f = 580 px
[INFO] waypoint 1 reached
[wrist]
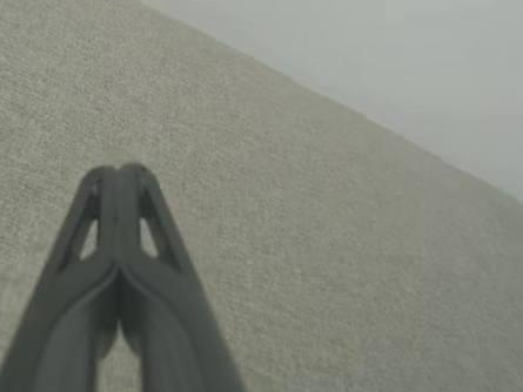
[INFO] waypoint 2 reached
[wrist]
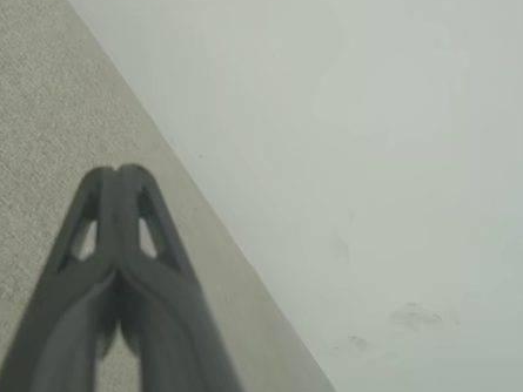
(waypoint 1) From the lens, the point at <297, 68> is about 69.5 centimeters away.
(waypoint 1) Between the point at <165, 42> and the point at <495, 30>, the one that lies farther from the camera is the point at <495, 30>.
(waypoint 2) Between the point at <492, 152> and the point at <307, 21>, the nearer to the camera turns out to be the point at <307, 21>.
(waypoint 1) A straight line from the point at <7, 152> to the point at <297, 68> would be 50.0 centimeters long.
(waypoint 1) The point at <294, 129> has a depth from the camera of 41.1 centimeters.
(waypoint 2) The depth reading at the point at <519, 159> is 77.1 centimeters.
